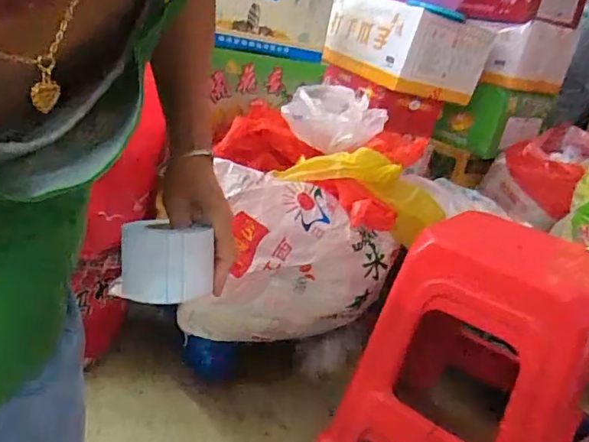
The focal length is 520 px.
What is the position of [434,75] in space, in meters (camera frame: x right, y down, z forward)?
(0.351, -0.364, 1.298)

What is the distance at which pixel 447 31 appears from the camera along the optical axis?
49.69 inches

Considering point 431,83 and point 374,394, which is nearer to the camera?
point 374,394

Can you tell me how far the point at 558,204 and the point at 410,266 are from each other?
724 mm

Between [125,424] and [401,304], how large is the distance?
580 mm

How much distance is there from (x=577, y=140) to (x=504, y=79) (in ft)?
1.00

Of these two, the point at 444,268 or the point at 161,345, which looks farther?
the point at 161,345

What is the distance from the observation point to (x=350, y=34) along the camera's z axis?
1373 millimetres

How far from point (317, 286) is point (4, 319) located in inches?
24.06

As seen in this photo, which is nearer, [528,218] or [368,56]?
[368,56]

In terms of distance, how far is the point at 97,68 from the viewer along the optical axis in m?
0.27

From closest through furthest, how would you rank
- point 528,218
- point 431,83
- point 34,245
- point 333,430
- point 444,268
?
point 34,245, point 444,268, point 333,430, point 431,83, point 528,218

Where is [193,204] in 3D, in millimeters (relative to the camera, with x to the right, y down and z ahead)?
(-95, -15, 486)

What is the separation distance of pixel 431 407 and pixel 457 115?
0.92 meters

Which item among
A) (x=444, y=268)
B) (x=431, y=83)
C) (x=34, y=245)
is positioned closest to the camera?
(x=34, y=245)

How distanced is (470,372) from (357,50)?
842 millimetres

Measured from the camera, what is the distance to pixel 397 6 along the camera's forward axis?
1.24 meters

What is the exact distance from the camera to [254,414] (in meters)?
1.11

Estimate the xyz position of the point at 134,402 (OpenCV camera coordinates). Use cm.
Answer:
(-32.4, 36.8, 104.1)

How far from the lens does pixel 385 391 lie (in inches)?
34.75

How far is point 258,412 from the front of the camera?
112.2 centimetres

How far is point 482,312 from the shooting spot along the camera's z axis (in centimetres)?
80.1

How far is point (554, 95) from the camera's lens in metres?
1.64
